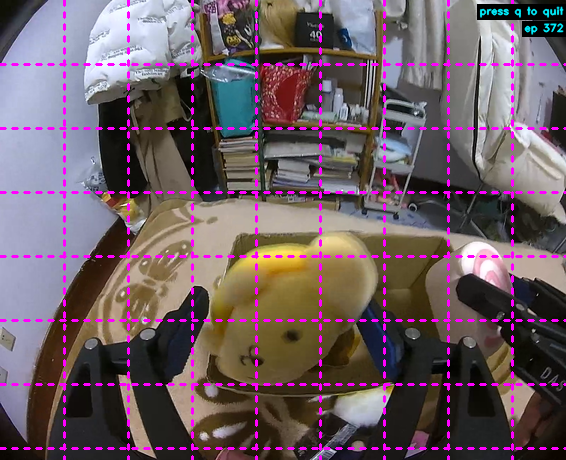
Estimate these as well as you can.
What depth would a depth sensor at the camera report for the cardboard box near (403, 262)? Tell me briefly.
Looks like 24.2 cm.
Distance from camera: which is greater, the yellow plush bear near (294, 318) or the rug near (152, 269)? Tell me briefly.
The more distant is the rug.
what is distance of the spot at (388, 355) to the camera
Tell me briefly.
It's about 6.4 cm away.
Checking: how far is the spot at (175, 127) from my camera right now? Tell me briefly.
85.1 cm, roughly.
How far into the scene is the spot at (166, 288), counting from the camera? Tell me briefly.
Close to 30.3 cm.
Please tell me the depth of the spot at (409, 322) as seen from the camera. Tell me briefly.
The depth is 24.5 cm.
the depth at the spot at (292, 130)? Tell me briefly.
The depth is 90.3 cm.
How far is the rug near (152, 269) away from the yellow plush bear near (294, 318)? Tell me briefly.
Around 34.8 cm, point to point.
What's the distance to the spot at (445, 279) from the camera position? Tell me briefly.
Somewhere near 11.8 cm.
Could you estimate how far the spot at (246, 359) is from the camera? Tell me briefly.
Looks like 8.8 cm.
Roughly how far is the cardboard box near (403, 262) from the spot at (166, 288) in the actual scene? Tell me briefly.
Best guess: 34.5 cm.
